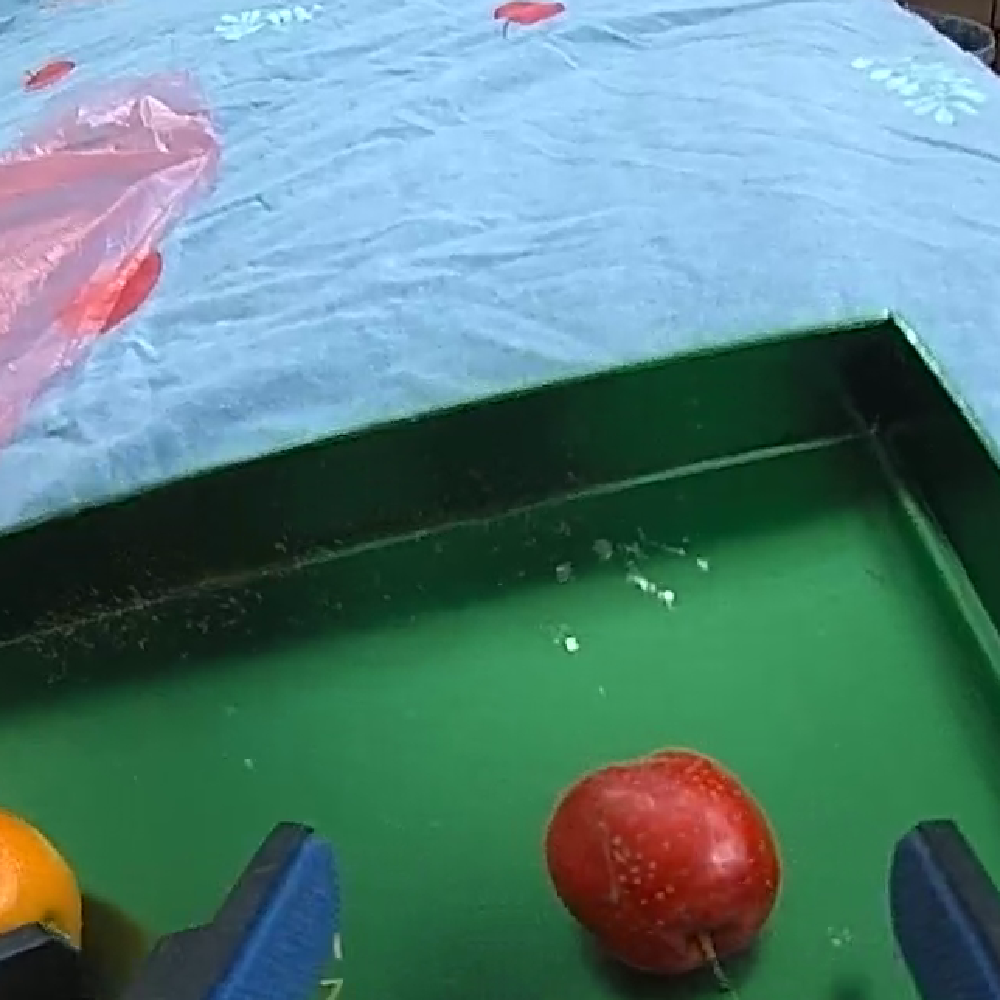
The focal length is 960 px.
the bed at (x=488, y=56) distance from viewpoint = 41.8 cm
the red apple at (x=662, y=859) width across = 3.1 cm
